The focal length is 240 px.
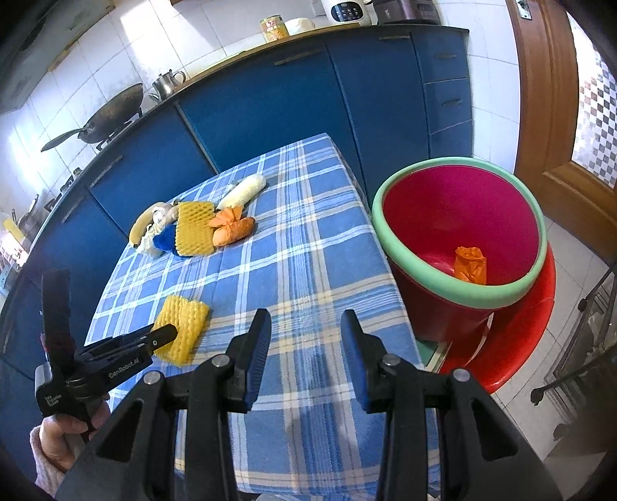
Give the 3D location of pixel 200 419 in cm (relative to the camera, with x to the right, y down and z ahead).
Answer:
(-3.0, 4.7, 5.0)

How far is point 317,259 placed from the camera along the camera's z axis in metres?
0.240

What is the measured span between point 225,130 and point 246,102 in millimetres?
100

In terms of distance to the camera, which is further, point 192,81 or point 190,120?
point 190,120

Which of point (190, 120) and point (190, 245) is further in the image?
point (190, 120)

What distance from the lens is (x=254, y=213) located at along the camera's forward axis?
337 millimetres

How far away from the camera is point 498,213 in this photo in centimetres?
28.8

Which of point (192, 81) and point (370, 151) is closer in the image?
point (192, 81)

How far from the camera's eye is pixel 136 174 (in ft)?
1.751

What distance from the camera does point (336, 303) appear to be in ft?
0.658

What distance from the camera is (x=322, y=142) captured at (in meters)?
0.442

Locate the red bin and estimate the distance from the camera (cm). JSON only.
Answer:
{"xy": [424, 185], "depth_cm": 33.8}

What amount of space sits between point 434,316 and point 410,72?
0.879m

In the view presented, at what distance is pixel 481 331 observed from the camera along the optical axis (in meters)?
0.337

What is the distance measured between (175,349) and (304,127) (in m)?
0.687

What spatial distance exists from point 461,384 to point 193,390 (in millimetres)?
90

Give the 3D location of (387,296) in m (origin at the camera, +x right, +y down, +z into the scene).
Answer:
(0.067, 0.034, 0.187)

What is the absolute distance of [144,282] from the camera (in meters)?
0.334
